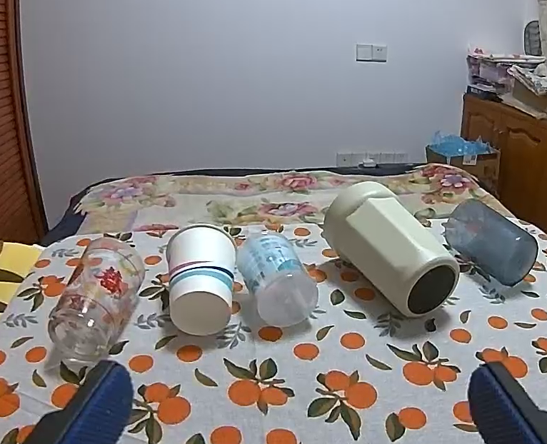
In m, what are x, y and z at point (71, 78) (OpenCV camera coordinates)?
(-1.059, -0.755, 2.031)

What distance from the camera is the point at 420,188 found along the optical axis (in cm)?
147.4

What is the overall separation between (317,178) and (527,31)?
5.868 ft

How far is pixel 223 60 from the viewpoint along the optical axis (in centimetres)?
212.2

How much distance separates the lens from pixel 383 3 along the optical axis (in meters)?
2.088

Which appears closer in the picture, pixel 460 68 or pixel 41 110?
pixel 41 110

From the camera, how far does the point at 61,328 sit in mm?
312

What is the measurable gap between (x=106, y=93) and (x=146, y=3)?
0.506 meters

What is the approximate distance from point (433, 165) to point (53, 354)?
1534 mm

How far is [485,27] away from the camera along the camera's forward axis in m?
2.182

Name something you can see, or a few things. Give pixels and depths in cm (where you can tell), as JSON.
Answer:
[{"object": "orange-print cloth", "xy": [278, 412], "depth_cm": 28.8}, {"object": "blue-grey cup", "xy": [493, 241], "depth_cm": 43.0}, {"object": "clear printed glass", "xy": [96, 298]}, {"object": "white striped paper cup", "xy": [201, 278], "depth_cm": 35.5}, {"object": "big cream tumbler", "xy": [390, 257], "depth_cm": 37.8}, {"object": "clear blue-print cup", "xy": [278, 277]}]

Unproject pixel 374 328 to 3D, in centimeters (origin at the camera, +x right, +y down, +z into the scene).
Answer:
(9.0, 9.5, 37.6)

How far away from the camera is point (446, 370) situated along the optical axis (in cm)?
32.0

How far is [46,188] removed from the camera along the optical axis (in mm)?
2247

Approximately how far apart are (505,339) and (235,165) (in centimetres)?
209.1

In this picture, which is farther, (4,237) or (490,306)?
(4,237)

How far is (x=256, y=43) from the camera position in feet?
6.908

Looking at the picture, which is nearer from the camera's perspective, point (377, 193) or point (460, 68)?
point (377, 193)
